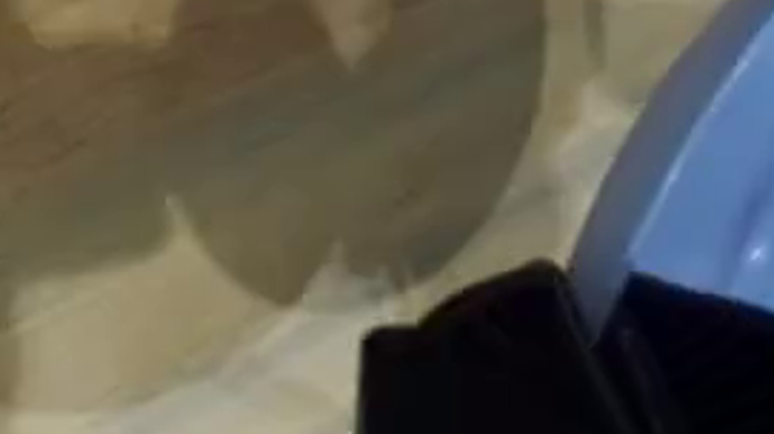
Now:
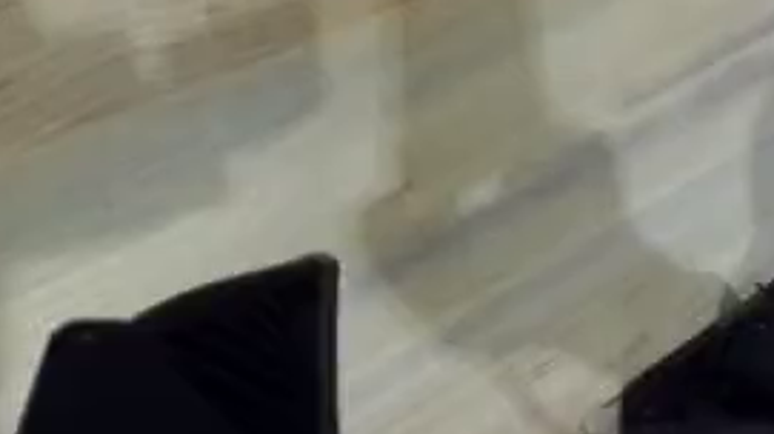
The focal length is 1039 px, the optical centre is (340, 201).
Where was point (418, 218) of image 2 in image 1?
[425, 223]
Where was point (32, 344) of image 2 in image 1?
[43, 365]
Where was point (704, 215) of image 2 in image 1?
hidden
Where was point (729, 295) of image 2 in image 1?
hidden
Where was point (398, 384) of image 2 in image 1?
hidden
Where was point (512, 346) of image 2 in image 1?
hidden
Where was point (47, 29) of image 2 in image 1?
[42, 54]
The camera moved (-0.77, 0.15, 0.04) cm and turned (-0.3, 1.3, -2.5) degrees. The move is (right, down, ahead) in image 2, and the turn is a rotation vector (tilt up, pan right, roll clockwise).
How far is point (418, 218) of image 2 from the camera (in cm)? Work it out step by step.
Match in image 1: (425, 223)
Lens distortion: small
Without the rotation = (425, 223) rotated by (0.3, -1.3, 2.5) degrees = (400, 221)
Parallax in x = 400 − 418 = -18 px
Pixels from centre = 400 − 340 = 60 px
Depth = (focal length × move right − pixels from centre × move ahead) / parallax = (1039 × (-0.77) − 60 × 0.04) / (-18) = (-800.03 − 2.4) / (-18) = -802.43 / (-18) = 44.6 cm
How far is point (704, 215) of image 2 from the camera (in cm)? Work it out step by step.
Match in image 1: hidden, so can't triangulate
Estimated depth ≈ 56.9 cm
